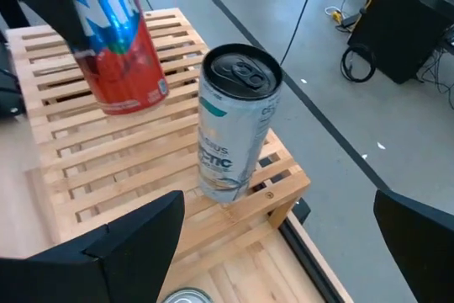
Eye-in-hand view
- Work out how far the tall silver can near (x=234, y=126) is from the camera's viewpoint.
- approximately 18.6 cm
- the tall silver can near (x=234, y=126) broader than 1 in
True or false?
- true
